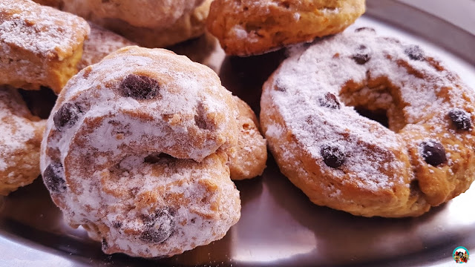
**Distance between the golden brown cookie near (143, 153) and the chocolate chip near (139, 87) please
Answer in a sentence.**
It's about 17 millimeters.

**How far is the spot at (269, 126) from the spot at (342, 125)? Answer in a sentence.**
It comes to 23 millimeters.

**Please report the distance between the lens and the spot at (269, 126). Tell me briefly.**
Depth: 166 millimeters.

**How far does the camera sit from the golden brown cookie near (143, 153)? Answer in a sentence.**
That's 139 millimeters.

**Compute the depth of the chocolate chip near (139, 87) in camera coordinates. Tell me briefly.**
134 millimeters.

